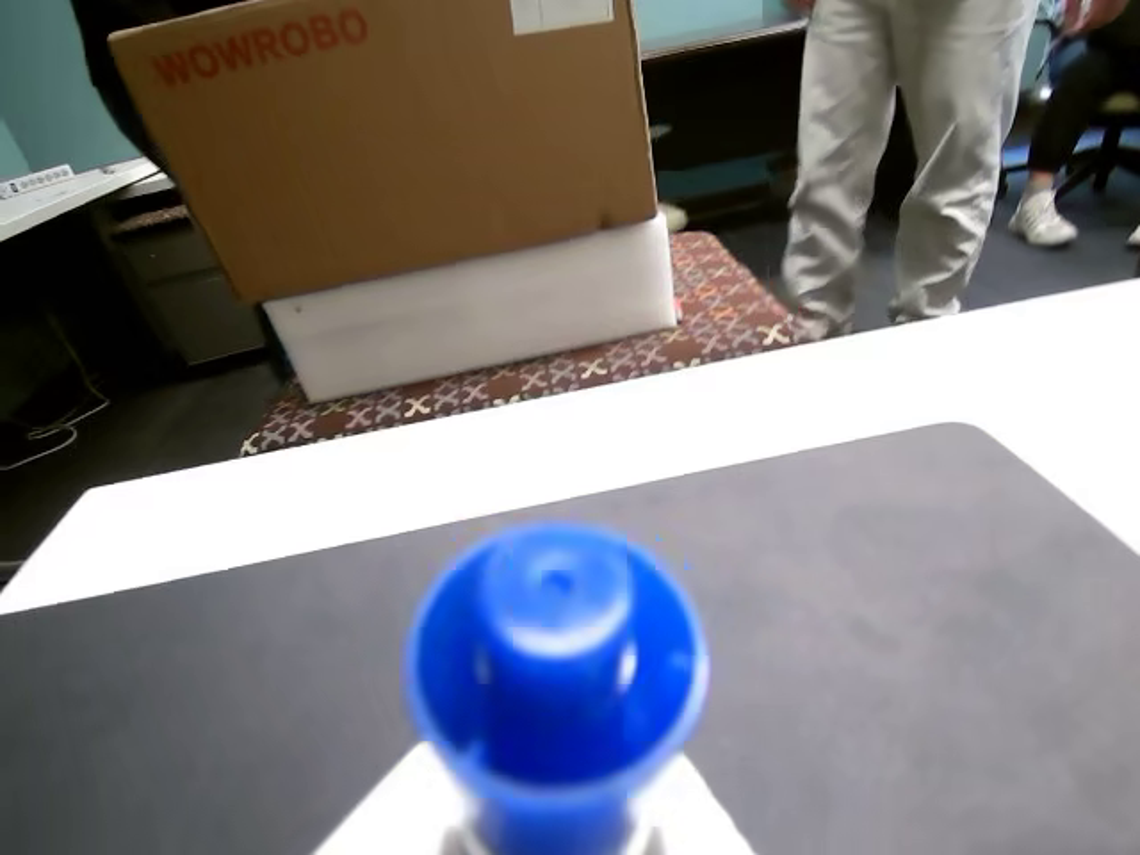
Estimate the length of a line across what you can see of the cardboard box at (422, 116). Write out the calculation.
Physical span ≈ 39.8 cm
Edges: (172, 168), (638, 73)
Span in the image = √((638 − 172)² + (168 − 73)²) = 476 px
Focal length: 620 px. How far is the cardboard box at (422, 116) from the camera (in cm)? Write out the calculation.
Depth = focal length × physical span / span in the image = 620 × 39.8 / 476 = 51.8 cm
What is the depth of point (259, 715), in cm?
17.6
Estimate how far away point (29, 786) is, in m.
0.169
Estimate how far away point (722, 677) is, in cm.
15.9
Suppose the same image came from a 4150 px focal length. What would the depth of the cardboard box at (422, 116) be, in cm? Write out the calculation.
Depth = focal length × physical span / span in the image = 4150 × 39.8 / 476 = 347.0 cm
